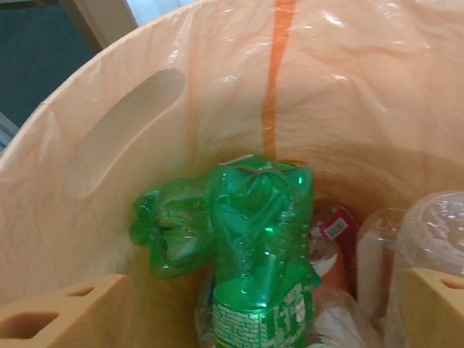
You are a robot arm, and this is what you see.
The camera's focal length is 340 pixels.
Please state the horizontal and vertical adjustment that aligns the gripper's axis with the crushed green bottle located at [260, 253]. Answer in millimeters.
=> left 2 millimeters and down 43 millimeters
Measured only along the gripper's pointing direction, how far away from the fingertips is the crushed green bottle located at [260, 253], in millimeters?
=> 63 millimeters
